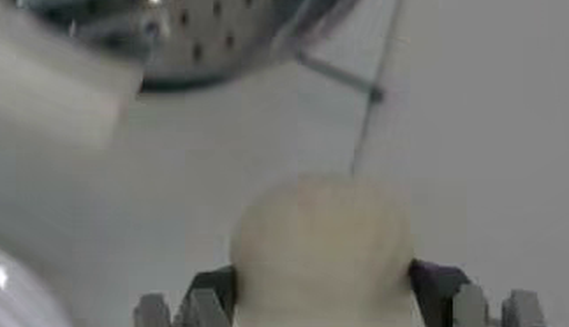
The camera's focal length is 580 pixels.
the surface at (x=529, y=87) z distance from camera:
712 millimetres
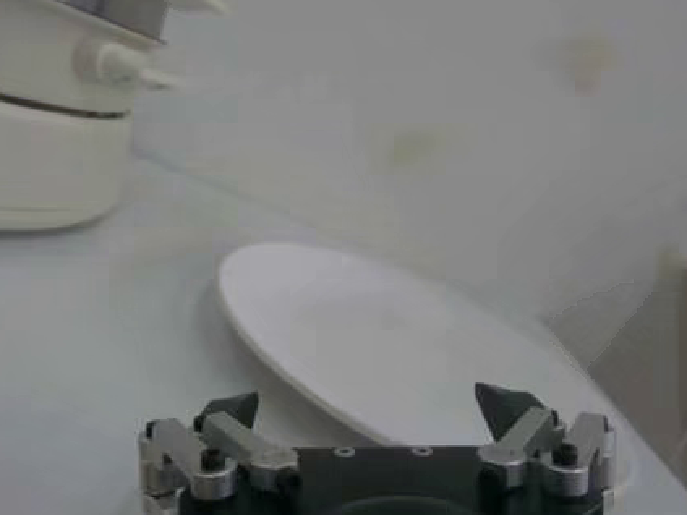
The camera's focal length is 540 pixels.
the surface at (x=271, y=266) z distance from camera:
433 millimetres
